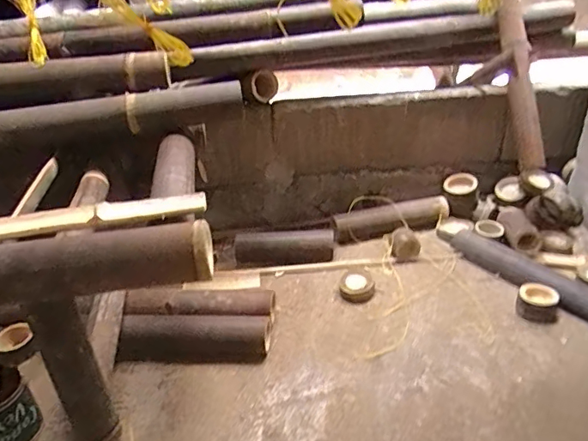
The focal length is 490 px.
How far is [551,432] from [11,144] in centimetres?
116.6

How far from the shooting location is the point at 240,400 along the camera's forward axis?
0.911 m

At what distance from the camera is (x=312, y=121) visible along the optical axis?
4.324 ft

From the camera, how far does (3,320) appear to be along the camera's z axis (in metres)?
1.087

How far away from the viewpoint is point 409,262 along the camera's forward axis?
4.004 ft

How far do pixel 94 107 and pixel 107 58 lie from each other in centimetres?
11.3

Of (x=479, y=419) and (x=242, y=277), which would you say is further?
(x=242, y=277)

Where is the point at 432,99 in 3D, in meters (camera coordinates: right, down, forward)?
(0.373, -0.328, 1.329)

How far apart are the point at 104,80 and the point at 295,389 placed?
75.7 cm

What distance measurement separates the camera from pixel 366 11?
4.226 feet

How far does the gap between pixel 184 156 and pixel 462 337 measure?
65.8 centimetres

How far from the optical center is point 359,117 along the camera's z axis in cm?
131.9

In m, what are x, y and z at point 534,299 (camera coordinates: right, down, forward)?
(0.507, 0.167, 1.038)

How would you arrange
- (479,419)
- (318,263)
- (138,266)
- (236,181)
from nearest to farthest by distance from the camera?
(138,266)
(479,419)
(318,263)
(236,181)

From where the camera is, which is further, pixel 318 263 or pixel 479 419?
pixel 318 263

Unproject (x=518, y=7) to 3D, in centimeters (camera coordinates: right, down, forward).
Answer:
(56.8, -54.1, 124.9)

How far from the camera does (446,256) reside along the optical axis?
1229 mm

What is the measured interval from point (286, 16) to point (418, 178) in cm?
54.8

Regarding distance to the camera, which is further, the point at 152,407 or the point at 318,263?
the point at 318,263

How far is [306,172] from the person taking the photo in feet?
4.504

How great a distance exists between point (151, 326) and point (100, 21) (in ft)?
2.340

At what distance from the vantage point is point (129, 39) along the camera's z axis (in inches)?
43.47

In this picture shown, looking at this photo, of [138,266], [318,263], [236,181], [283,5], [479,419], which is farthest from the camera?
[236,181]
